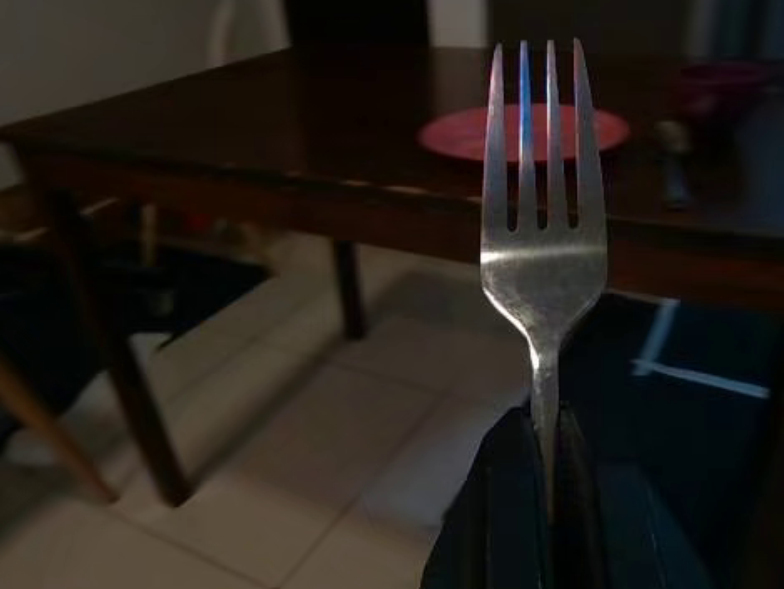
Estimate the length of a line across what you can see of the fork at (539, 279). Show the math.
True size ~ 2.1 cm
Opposite edges: (482, 279), (606, 279)
Size in pixels = 606 - 482 = 124 px
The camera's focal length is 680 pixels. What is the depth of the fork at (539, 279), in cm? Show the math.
Depth = focal length * true size / size in pixels = 680 * 2.1 / 124 = 11.5 cm
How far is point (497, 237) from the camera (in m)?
0.121
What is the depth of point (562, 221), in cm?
12.1
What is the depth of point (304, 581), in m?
0.983
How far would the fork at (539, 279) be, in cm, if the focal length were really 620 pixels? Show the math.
Depth = focal length * true size / size in pixels = 620 * 2.1 / 124 = 10.5 cm
